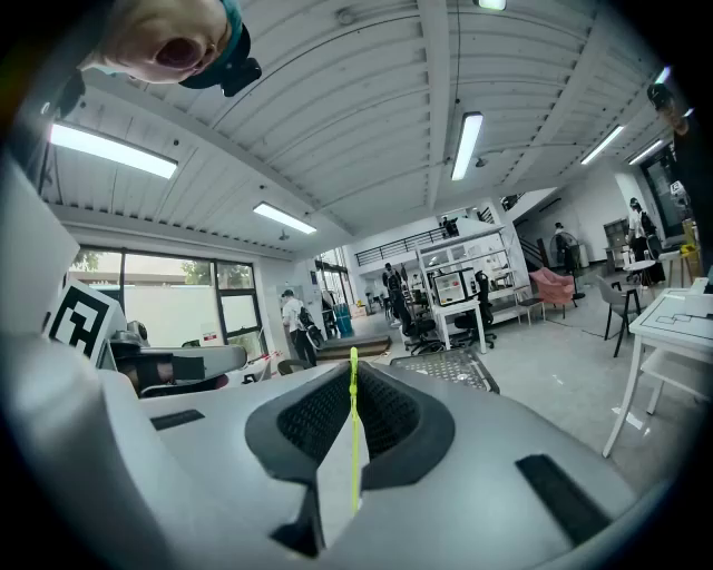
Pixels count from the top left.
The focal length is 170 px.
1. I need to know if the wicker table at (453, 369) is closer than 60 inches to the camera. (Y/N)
Y
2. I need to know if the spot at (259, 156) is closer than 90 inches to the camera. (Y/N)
Y
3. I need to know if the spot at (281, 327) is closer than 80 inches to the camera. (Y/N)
N
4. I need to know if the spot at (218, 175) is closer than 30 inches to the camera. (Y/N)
N
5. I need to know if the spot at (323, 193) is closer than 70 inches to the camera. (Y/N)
N
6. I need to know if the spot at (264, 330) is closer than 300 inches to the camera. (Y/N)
Y
